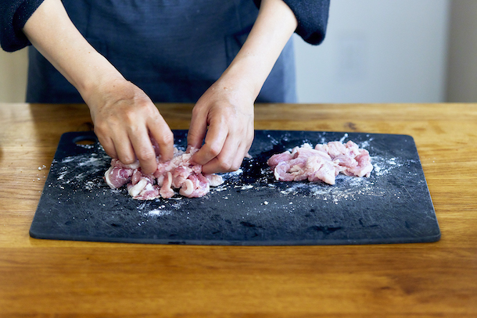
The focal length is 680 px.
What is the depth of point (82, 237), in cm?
70.8
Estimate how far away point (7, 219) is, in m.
0.746
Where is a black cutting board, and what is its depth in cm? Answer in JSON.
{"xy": [245, 199], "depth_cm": 77.1}
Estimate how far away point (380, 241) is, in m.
0.701
